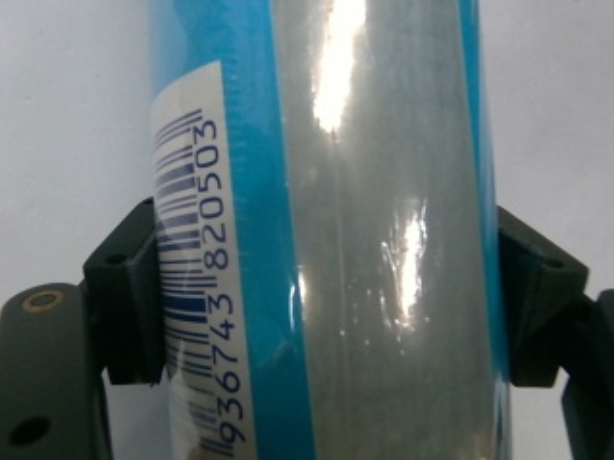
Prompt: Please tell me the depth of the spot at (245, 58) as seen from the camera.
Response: That's 66mm.

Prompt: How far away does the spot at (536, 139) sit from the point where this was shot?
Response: Roughly 148mm from the viewpoint.

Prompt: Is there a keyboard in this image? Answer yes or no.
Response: No

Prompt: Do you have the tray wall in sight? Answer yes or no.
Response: No

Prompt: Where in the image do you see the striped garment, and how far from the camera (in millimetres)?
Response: I don't see the striped garment anywhere in the frame.

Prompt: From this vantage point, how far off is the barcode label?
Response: Roughly 71mm.

